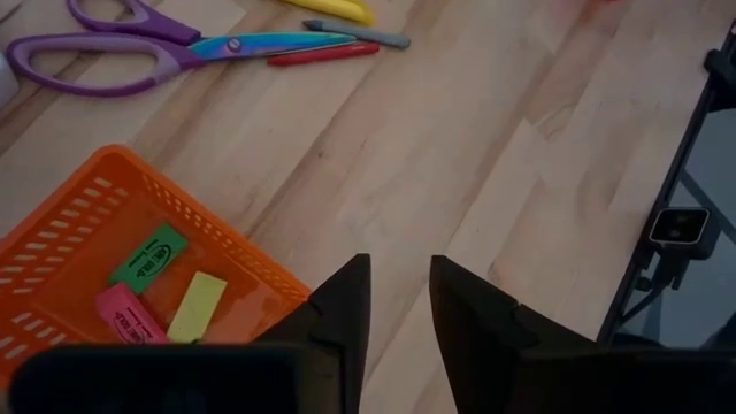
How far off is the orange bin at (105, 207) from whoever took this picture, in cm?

21 cm

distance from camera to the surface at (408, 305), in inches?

12 in

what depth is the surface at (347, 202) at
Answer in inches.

11 in

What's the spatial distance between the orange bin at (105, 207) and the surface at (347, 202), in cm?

15 cm

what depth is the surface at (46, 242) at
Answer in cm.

19 cm

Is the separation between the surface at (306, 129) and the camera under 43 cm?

Yes

